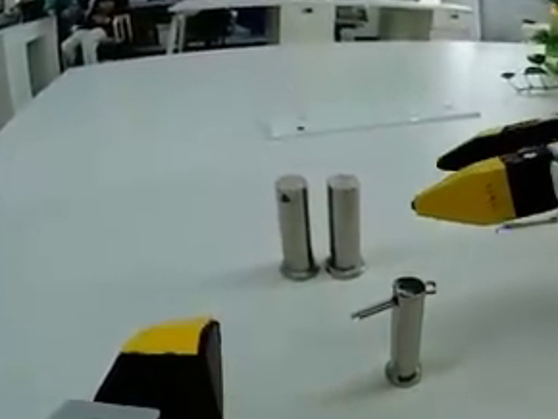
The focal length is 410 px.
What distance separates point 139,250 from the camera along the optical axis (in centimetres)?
30.1

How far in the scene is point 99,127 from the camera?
1.754 ft

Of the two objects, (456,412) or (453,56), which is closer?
(456,412)

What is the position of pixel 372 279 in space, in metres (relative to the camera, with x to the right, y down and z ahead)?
(0.058, 0.046, 0.256)

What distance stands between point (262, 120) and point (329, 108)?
0.099 metres

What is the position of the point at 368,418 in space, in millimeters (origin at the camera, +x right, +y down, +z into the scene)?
(34, 100, 174)

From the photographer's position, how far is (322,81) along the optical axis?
0.674m

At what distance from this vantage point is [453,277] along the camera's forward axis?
0.247 meters

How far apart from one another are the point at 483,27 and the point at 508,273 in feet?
5.117

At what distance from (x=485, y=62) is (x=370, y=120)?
542 mm

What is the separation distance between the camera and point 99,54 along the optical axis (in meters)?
4.043

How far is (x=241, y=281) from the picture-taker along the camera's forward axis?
0.879ft

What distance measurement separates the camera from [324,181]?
37.4 cm

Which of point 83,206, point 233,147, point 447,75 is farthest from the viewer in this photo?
point 447,75

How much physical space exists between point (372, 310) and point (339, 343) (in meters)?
0.064

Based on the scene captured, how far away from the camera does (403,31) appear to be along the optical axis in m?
3.503

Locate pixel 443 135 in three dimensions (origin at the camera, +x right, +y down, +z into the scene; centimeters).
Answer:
(19.5, -8.8, 45.1)

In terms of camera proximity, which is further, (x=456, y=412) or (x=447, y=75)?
(x=447, y=75)

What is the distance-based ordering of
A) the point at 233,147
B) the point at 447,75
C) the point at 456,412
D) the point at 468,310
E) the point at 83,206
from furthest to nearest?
the point at 447,75 → the point at 233,147 → the point at 83,206 → the point at 468,310 → the point at 456,412

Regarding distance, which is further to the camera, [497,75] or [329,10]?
[329,10]

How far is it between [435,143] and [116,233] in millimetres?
349

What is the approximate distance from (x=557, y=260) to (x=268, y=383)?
214mm

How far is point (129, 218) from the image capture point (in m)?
0.339
